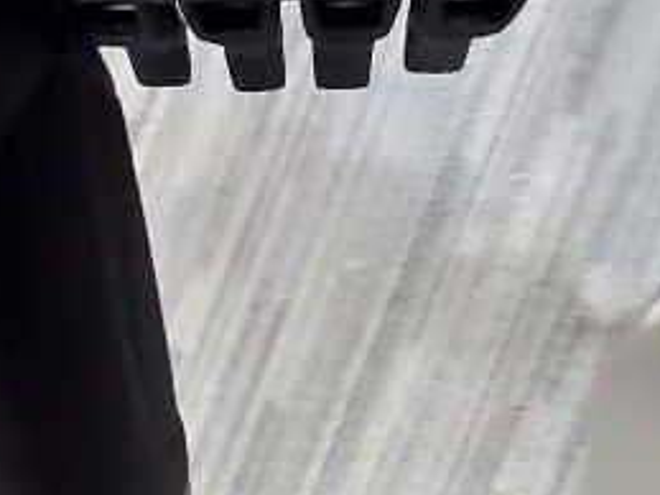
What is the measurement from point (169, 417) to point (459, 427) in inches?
21.57

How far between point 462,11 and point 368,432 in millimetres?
545

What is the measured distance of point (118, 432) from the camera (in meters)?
0.06

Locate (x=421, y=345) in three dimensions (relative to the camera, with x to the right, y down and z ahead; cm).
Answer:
(6.9, 7.5, 60.9)

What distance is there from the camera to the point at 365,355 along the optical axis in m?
0.62

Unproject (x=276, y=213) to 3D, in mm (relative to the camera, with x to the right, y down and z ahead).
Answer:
(-47, -29, 664)

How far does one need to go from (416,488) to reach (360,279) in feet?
0.53

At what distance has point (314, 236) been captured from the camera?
25.55 inches

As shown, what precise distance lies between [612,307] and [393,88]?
0.767ft

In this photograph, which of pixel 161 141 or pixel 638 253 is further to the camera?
pixel 161 141

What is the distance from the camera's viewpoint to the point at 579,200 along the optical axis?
57.2cm

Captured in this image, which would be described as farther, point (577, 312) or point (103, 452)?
point (577, 312)

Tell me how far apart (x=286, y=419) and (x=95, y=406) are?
1.994 ft

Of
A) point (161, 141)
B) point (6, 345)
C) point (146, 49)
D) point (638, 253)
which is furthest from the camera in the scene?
point (161, 141)

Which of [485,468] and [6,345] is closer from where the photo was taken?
[6,345]

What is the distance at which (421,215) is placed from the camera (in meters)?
0.61

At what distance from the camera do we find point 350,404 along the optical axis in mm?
627

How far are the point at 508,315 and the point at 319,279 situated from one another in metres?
0.15

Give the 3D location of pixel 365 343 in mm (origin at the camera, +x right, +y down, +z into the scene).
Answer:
(27, 76, 625)

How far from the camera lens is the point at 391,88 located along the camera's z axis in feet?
2.07

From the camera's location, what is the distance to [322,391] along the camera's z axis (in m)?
0.64

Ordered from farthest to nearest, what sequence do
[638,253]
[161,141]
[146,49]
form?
[161,141]
[638,253]
[146,49]

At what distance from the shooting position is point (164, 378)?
71 millimetres
